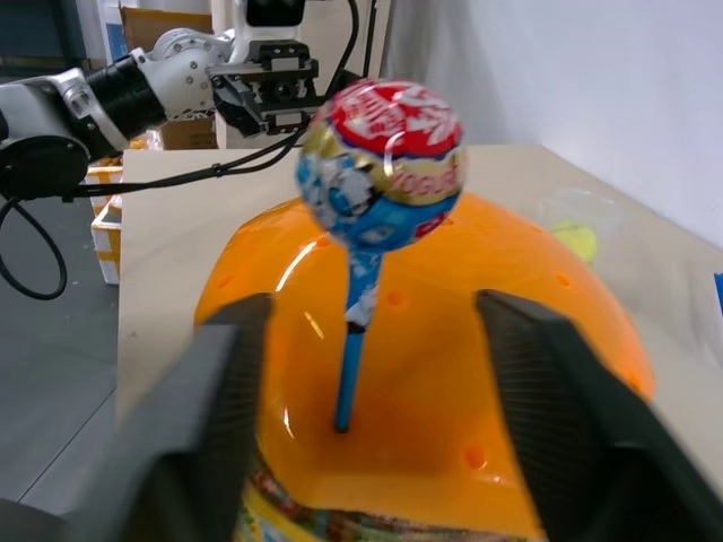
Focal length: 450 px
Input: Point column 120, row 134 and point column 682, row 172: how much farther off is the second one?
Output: 12.9 inches
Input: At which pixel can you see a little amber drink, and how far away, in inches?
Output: not in frame
